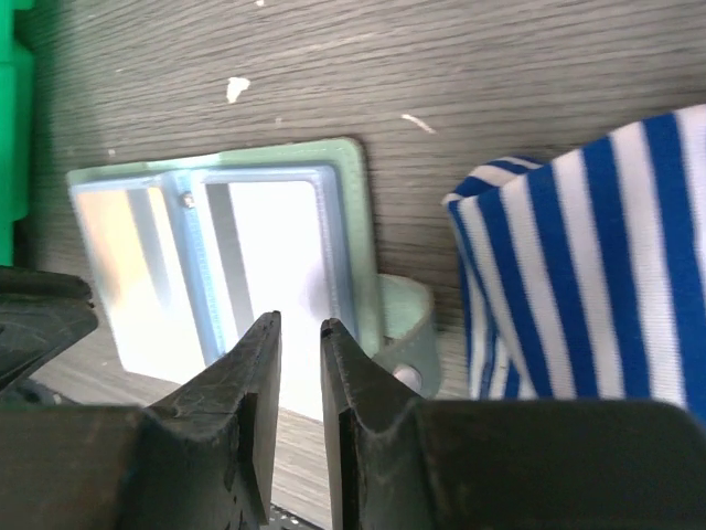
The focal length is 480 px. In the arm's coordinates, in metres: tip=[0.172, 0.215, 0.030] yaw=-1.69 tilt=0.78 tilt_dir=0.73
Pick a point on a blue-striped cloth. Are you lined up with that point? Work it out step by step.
Blue-striped cloth: pixel (621, 237)
Where the gripper would land if lowered straight down: (334, 306)
Gap right in the picture ≈ 0.078 m
Gap up in the picture ≈ 0.047 m
Picture right, in the arm's axes = (cos(yaw), sin(yaw)) = (cos(-1.69), sin(-1.69)) = (-0.119, -0.993)
Picture up, in the arm's axes = (-sin(yaw), cos(yaw)) = (0.993, -0.119)
Move = gap right × picture right + gap up × picture up = 0.078 × (-0.119, -0.993) + 0.047 × (0.993, -0.119) = (0.037, -0.083) m
Target = tip + move = (0.172, 0.215) + (0.037, -0.083) = (0.209, 0.132) m
Length of the move = √(0.037² + (-0.083)²) = 0.091 m
Lined up (within 0.02 m)? 0.091 ≥ 0.02, so no
